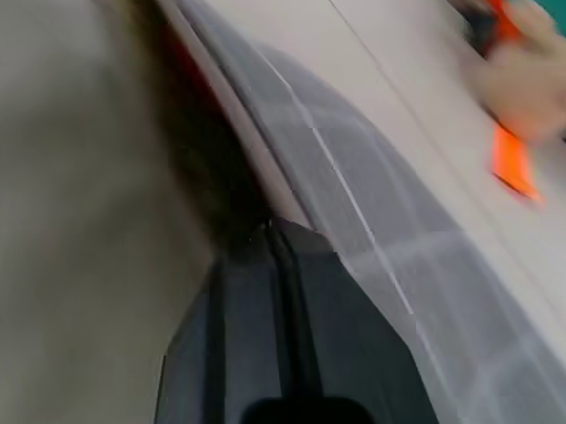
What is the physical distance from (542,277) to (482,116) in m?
0.15

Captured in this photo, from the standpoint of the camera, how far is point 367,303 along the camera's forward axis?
2.82 inches

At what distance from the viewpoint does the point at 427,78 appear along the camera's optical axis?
0.40m

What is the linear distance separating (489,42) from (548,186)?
6.07 inches

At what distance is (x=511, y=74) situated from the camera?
0.41 meters

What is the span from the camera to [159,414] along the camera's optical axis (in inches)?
2.35

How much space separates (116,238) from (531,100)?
0.36 m

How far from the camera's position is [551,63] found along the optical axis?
1.299 ft

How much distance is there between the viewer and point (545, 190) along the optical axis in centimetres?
38.4

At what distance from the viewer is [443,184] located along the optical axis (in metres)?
0.31

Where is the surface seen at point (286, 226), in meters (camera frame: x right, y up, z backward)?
(0.000, -0.002, -0.086)

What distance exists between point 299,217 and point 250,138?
1.9 cm

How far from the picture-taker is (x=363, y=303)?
7.2cm

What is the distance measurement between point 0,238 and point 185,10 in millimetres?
92

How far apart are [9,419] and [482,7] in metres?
0.51

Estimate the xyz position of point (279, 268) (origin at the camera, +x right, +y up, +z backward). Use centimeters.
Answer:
(-0.1, -0.8, -7.6)

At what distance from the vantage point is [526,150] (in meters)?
0.41

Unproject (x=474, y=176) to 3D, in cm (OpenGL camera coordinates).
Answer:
(12.3, 2.3, -33.6)
